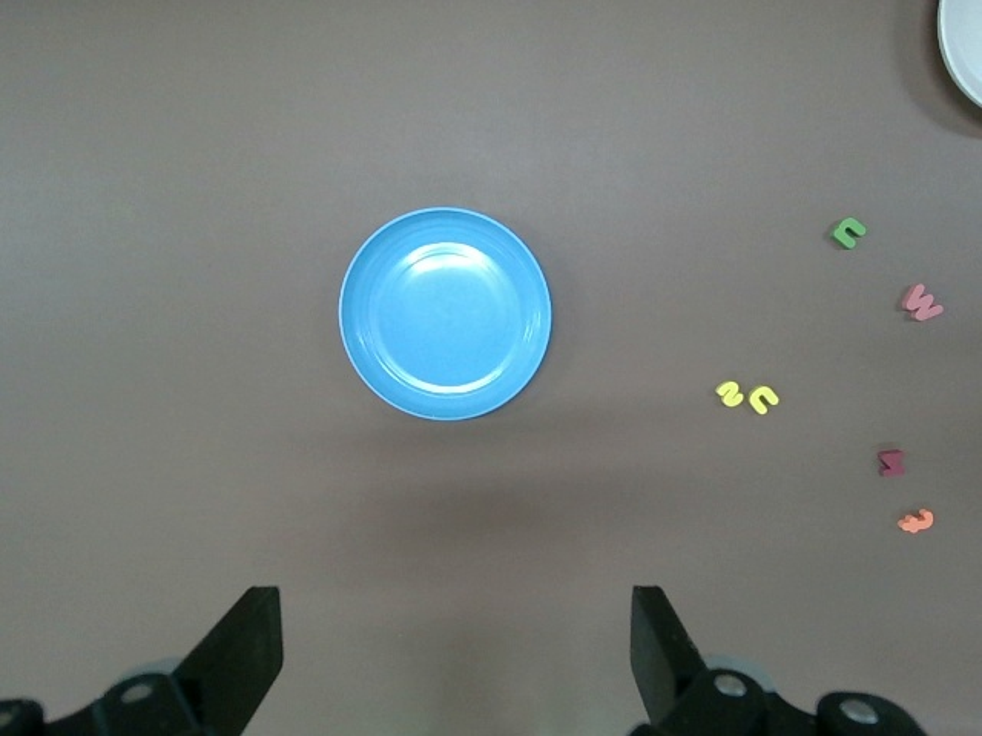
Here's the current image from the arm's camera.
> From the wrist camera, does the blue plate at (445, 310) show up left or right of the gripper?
Left.
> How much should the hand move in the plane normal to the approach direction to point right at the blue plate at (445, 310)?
Left 38 millimeters; up 88 millimeters.
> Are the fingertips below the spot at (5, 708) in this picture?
No.
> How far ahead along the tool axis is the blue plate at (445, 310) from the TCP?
About 414 millimeters.
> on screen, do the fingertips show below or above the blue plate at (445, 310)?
Below.
